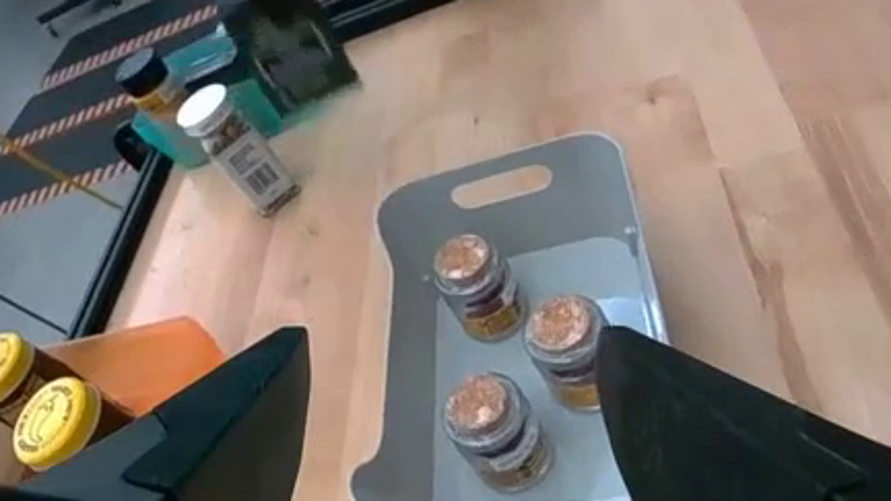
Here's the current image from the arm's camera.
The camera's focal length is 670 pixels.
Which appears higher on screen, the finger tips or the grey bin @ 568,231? The grey bin @ 568,231.
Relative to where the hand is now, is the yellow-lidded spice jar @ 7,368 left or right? Left.
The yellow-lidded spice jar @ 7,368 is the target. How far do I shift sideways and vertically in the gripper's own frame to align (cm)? Left 24.0 centimetres, down 14.8 centimetres.
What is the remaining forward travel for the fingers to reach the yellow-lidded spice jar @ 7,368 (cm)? 25.4 centimetres.
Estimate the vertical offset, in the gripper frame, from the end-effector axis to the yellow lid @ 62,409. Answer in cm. Down 14.3 centimetres.
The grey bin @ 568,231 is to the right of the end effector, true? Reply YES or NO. YES.
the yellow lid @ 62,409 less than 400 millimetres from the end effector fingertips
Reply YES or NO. YES.
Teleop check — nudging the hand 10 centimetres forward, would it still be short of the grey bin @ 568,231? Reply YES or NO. YES.
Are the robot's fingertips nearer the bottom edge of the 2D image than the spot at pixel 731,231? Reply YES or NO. YES.
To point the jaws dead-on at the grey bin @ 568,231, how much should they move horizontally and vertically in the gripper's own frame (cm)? Right 9.6 centimetres, down 7.0 centimetres.
